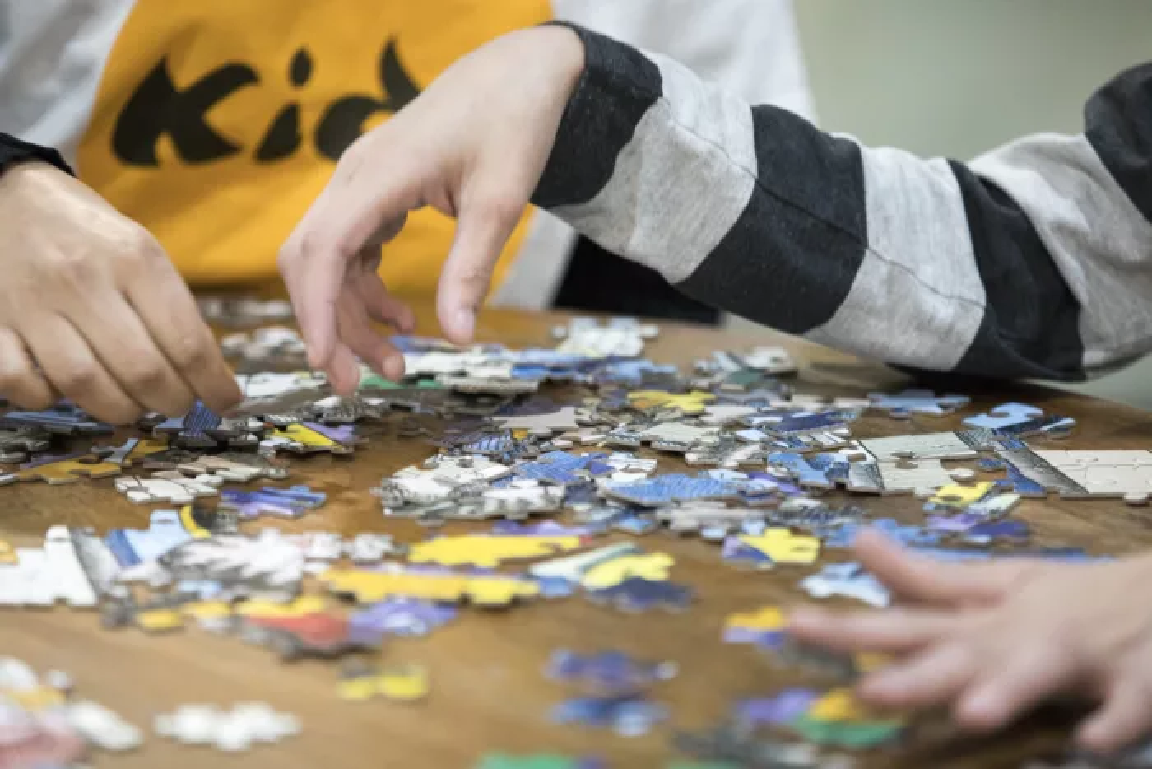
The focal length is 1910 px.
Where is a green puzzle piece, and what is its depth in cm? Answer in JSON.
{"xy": [846, 731], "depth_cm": 44.8}
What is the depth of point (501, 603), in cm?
50.3
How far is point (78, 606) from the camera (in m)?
0.504
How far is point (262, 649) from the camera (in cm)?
48.1
